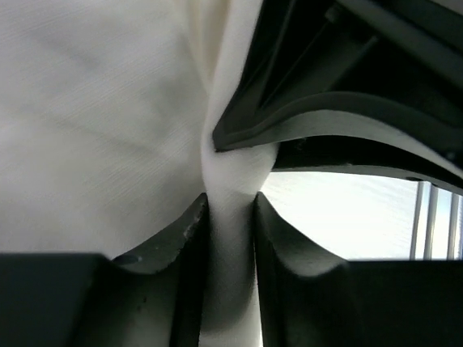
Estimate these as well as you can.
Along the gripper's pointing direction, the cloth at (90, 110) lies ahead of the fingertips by 21 mm.
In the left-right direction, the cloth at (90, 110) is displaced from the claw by 58 mm left.
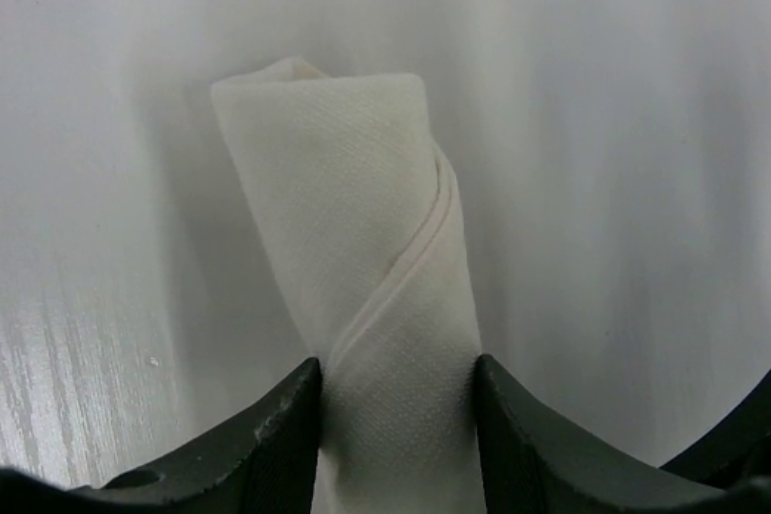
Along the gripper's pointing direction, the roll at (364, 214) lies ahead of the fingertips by 14 mm.
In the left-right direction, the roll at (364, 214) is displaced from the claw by 6 mm left.
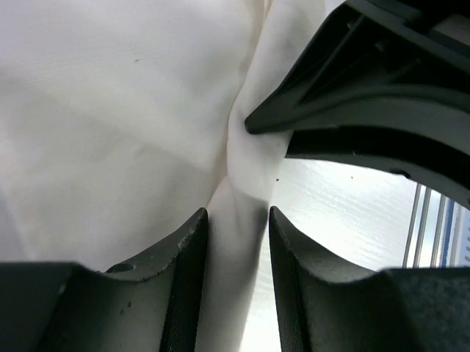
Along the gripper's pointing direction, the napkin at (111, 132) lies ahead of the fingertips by 29 mm.
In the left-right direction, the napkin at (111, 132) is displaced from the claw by 63 mm left.
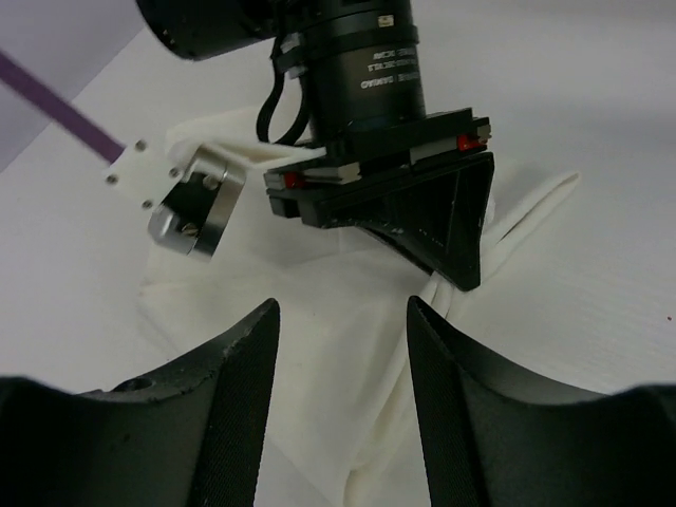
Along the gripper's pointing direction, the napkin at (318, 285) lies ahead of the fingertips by 86 mm.
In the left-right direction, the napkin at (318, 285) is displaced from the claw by 16 mm left.
